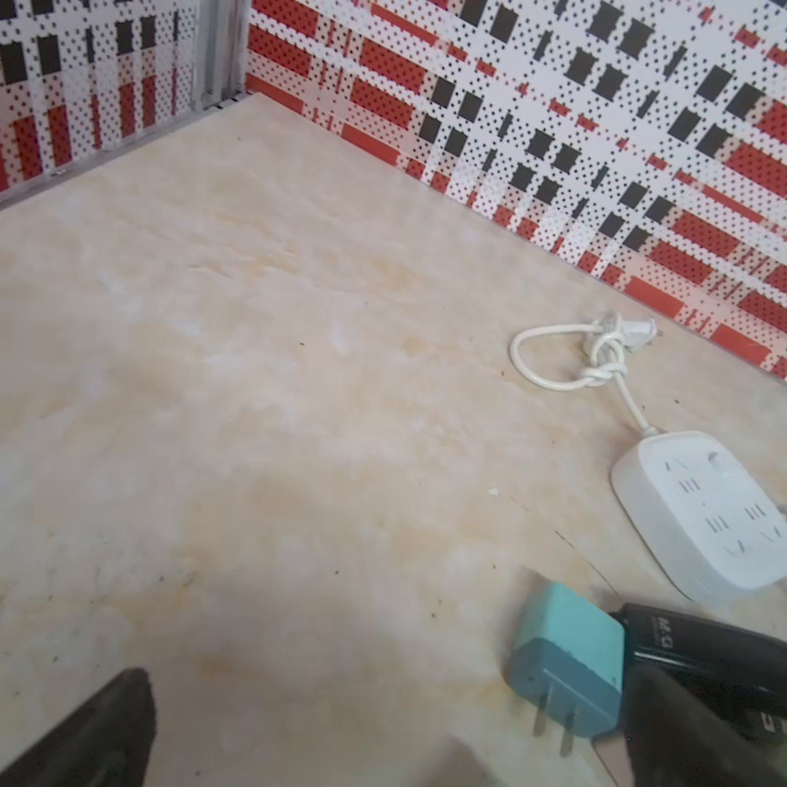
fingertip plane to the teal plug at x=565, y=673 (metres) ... 0.07
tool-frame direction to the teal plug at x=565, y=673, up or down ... down
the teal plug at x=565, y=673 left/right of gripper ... right
